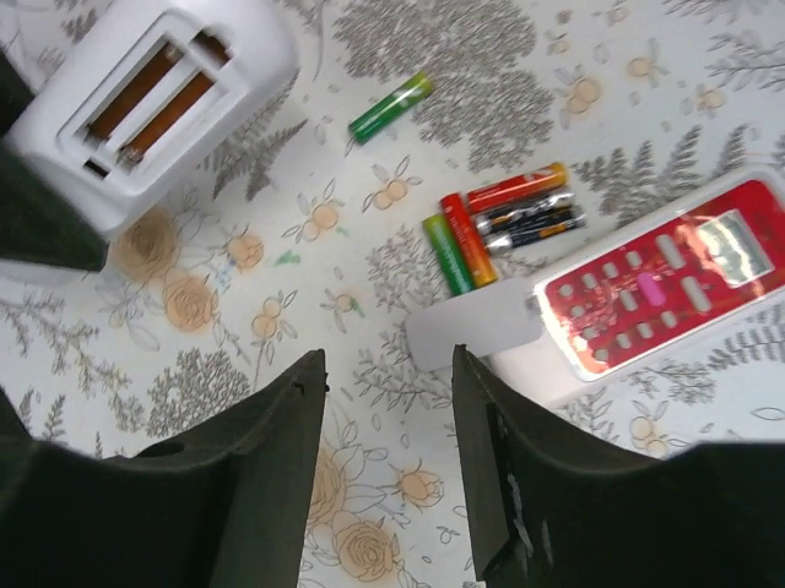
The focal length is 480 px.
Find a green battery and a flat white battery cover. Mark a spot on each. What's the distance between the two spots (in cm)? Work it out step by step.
Green battery: at (390, 107), depth ≈ 22.1 cm
Flat white battery cover: at (472, 331), depth ≈ 20.4 cm
Gap across the image ≈ 10.8 cm
Depth gap = 22.1 - 20.4 = 1.7 cm
Straight-line distance = √(gap across the image² + depth gap²) = √(10.8² + 1.7²) = 10.9 cm
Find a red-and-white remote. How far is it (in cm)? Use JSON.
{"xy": [662, 288], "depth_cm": 18.8}
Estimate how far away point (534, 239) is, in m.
0.21
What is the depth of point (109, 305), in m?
0.25
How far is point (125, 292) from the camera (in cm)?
24.9
